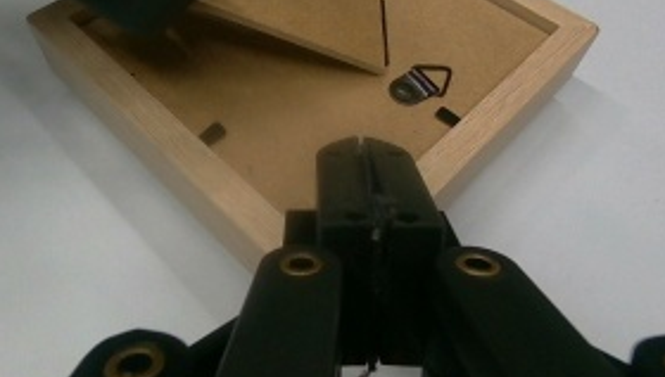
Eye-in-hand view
> Compare the depth of the spot at <613, 105> and the spot at <336, 164>; which is closer to the camera?
[A] the spot at <613, 105> [B] the spot at <336, 164>
[B]
> I want to know how far the spot at <79, 43> is from the camera.
[A] 7.0 centimetres [B] 13.9 centimetres
[B]
> Estimate how far from the lens the spot at <283, 195> is.
[A] 12.0 centimetres [B] 25.1 centimetres
[A]
> Could you estimate how far the spot at <179, 252> is from the camera?
[A] 31.6 centimetres [B] 14.0 centimetres [C] 47.4 centimetres [D] 21.0 centimetres
[B]
> distance the spot at <283, 195> and the spot at <191, 264>
[A] 1.7 centimetres [B] 3.8 centimetres
[B]
> For the log: distance between the spot at <179, 252> and the spot at <336, 164>?
[A] 9.6 centimetres [B] 4.7 centimetres [C] 6.7 centimetres
[C]
> Find the depth of the spot at <165, 321>.
[A] 31.6 centimetres [B] 49.2 centimetres [C] 20.3 centimetres [D] 13.0 centimetres
[D]
> Let me know the depth of the spot at <191, 264>.
[A] 13.9 centimetres [B] 30.2 centimetres
[A]
